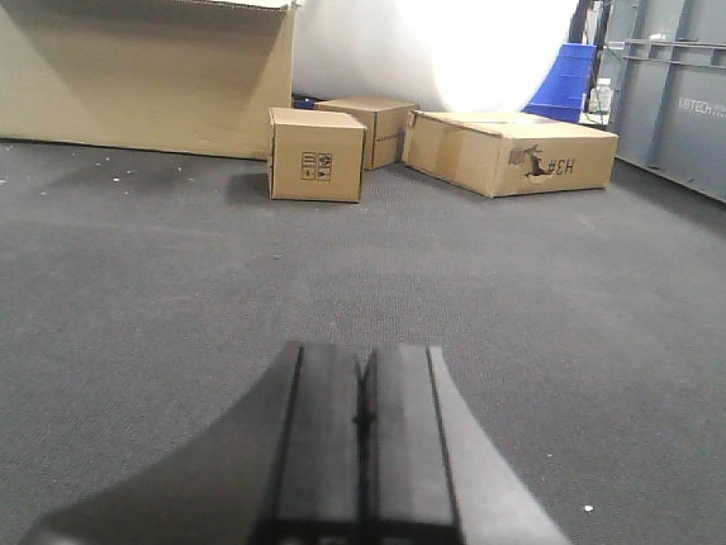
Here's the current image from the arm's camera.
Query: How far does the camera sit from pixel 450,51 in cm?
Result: 102.1
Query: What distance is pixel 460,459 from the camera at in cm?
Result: 8.5
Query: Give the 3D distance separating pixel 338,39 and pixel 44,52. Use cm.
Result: 47.2
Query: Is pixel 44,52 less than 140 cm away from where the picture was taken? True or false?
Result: True
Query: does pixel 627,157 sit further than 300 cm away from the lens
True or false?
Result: False
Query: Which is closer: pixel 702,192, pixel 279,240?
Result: pixel 279,240
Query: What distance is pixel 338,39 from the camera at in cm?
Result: 109.5
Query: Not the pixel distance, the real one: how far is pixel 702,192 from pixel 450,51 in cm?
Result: 45.1
